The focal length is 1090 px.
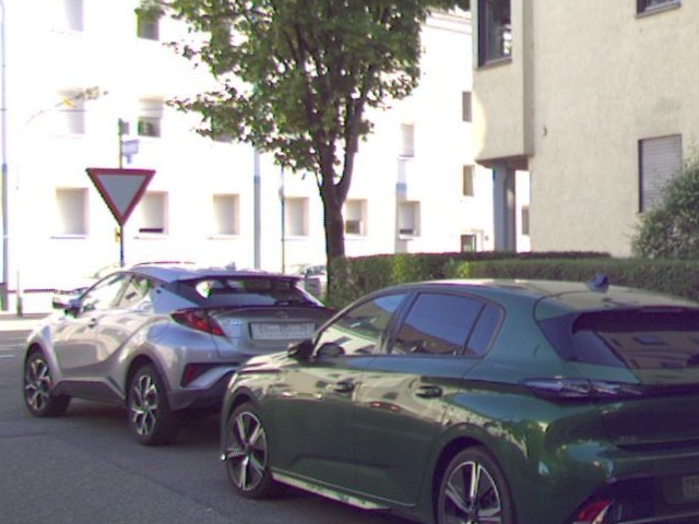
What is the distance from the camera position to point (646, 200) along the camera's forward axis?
14.6 meters

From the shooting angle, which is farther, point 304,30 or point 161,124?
point 161,124

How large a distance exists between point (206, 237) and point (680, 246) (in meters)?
27.8

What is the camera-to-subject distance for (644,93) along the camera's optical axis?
14.5 m

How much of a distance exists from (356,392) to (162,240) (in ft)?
107

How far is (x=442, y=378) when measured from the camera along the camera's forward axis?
5450 millimetres

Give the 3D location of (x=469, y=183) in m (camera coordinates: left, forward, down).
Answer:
(-5.11, 46.34, -3.24)

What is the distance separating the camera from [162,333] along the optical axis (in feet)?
31.9

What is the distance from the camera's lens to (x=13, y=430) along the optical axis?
11325mm

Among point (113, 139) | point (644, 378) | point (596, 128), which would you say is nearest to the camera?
point (644, 378)

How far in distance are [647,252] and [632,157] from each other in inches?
129

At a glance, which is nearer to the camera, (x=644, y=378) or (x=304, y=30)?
(x=644, y=378)

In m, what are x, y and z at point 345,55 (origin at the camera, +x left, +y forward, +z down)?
(0.00, 19.88, -3.59)

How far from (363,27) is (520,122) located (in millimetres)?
3314

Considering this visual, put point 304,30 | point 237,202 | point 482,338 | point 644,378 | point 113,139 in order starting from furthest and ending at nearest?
1. point 237,202
2. point 113,139
3. point 304,30
4. point 482,338
5. point 644,378

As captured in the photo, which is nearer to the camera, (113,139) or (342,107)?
(342,107)

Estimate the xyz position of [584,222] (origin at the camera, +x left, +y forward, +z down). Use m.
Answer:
(-3.45, 15.73, -0.57)

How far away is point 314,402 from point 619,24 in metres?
10.1

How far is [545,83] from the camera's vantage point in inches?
652

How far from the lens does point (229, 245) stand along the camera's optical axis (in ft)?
128

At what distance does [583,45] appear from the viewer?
15.7m

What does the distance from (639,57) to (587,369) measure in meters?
10.7

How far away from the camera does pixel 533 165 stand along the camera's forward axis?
64.3 ft
